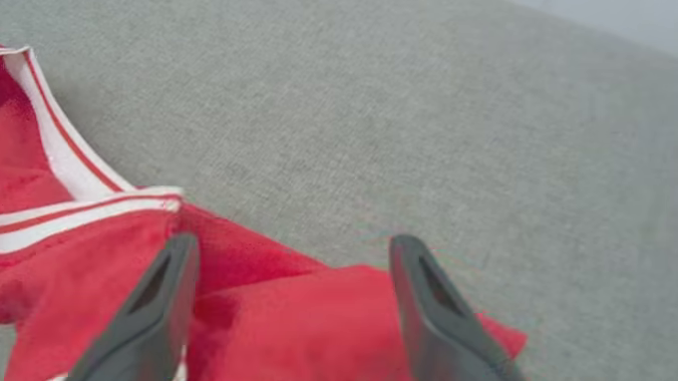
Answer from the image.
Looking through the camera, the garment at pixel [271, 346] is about 18.1 cm away.
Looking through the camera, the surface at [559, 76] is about 33.6 cm away.
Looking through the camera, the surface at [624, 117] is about 31.7 cm away.
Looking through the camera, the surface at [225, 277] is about 20.9 cm away.
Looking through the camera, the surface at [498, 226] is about 25.6 cm away.
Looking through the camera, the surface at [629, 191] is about 27.9 cm away.
